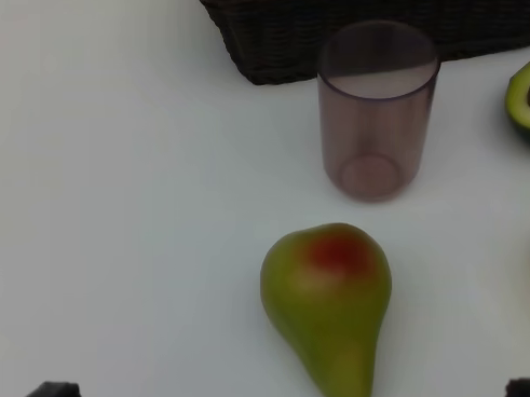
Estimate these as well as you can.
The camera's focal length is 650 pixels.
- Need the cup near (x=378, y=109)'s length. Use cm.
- Approximately 11.1 cm.
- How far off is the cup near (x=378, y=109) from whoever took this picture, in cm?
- About 35.4 cm.
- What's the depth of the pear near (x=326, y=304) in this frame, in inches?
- Approximately 13.1 in.
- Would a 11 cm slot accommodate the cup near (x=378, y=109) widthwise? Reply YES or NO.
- YES
